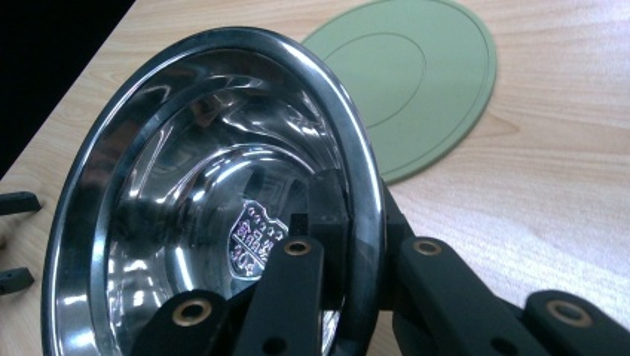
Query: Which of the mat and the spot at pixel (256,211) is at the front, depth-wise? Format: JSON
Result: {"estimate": "spot at pixel (256,211)"}
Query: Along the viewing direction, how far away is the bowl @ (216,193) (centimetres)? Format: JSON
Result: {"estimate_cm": 16.2}
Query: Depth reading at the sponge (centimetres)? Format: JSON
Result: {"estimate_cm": null}
